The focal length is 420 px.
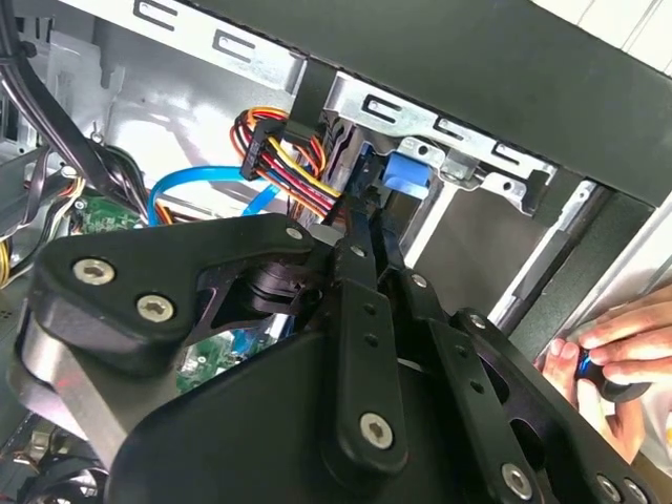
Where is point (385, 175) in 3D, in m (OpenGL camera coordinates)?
(0.019, 0.027, -0.150)

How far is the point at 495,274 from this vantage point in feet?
0.65

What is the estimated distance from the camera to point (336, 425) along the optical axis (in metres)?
0.06

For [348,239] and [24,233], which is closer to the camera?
[348,239]

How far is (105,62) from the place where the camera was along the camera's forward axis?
217 millimetres

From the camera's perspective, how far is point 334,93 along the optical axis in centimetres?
12.6

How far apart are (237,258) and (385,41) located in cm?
7.6

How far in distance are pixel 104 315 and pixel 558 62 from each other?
13.4cm

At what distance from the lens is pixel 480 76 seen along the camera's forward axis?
12.3cm

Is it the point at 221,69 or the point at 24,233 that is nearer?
the point at 221,69

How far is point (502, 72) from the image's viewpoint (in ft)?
0.40

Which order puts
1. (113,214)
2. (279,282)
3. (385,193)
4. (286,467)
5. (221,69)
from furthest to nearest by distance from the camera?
(113,214), (221,69), (385,193), (279,282), (286,467)

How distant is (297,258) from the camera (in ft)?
0.36

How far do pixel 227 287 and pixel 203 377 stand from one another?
316mm

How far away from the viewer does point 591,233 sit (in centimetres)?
14.7

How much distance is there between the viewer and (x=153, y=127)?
0.29 m

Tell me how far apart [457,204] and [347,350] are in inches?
8.69

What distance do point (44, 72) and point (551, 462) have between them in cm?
27.1

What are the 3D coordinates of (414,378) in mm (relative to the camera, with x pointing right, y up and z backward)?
(17, -27, -88)

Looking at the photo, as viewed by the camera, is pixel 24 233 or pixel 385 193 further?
pixel 24 233

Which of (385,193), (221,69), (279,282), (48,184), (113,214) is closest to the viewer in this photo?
(279,282)

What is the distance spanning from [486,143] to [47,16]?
241 mm

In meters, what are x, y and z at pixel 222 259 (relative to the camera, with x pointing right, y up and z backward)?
(-0.024, -0.002, -0.088)
